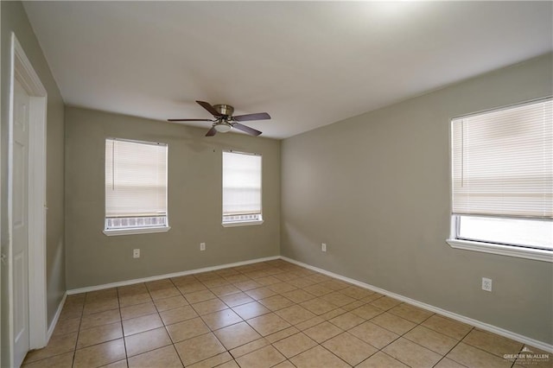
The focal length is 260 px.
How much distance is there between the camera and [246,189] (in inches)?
194

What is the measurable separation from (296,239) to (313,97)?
2.76 metres

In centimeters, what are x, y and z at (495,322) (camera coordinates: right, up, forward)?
(206, -130, 242)

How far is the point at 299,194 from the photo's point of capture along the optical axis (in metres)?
4.84

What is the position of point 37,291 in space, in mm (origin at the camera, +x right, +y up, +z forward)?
(-1977, -890, 2131)

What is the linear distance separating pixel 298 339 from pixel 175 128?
345 centimetres

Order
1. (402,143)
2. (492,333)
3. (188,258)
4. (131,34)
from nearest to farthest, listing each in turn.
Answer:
(131,34) < (492,333) < (402,143) < (188,258)

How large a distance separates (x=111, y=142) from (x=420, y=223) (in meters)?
4.21

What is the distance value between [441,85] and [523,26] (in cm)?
95

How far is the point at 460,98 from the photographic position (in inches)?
105

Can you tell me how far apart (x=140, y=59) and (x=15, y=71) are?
2.67 feet

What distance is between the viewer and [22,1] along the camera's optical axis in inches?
60.4

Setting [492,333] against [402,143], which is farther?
[402,143]

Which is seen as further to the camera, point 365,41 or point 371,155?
point 371,155

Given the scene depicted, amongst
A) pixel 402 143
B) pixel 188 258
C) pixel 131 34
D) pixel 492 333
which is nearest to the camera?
pixel 131 34

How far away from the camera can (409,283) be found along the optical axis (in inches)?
122

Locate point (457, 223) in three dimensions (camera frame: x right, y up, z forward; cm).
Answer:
(194, -42, 277)

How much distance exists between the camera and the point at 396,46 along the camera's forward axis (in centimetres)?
202

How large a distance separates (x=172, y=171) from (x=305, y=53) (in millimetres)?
2875

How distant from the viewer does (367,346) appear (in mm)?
2230

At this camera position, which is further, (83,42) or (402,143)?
(402,143)

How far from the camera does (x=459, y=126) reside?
2.70 metres

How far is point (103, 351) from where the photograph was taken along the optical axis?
2160 mm
